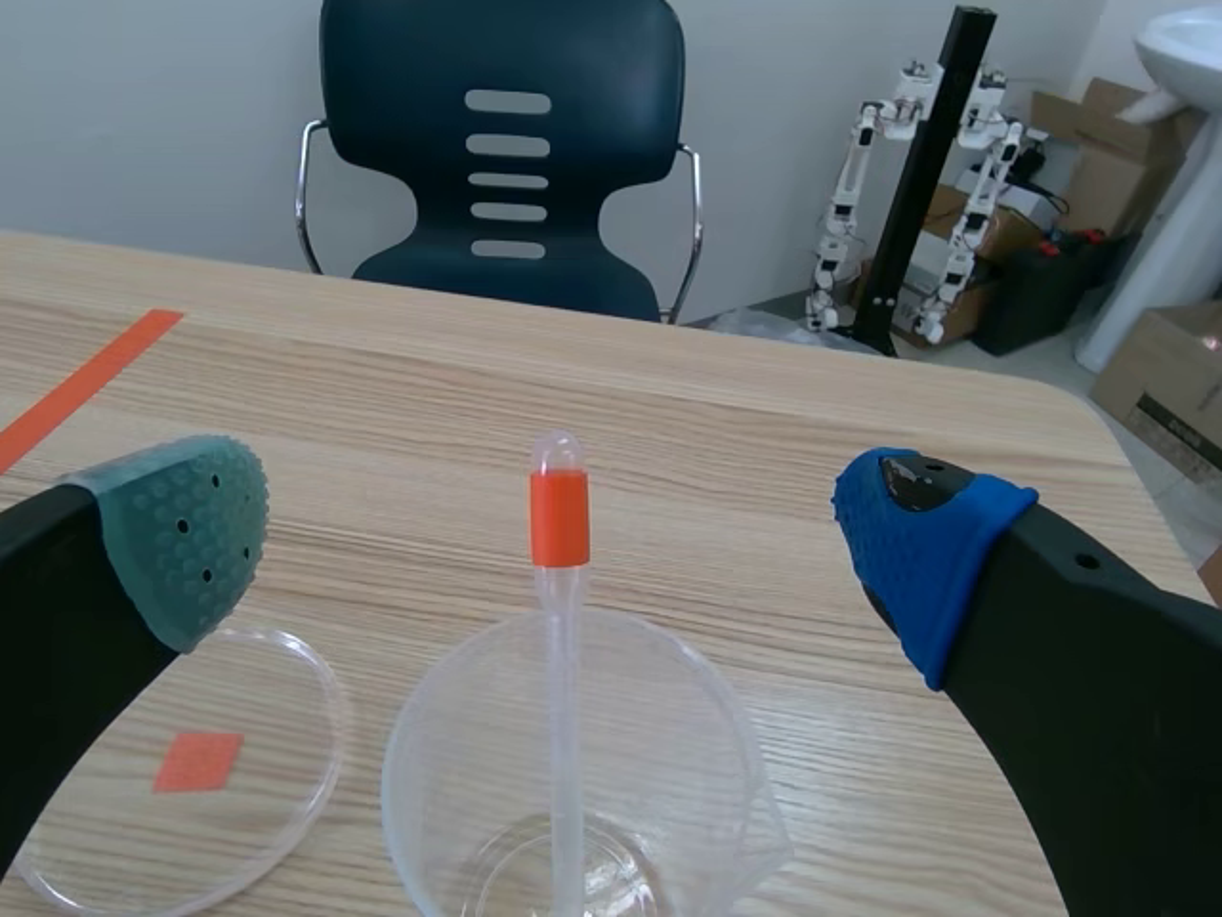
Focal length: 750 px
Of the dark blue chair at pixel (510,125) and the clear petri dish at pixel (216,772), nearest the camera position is the clear petri dish.
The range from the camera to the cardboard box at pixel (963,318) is 70.3 inches.
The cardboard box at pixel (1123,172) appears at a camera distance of 68.1 inches.
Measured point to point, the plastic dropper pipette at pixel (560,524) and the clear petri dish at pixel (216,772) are 6.2 inches apart.
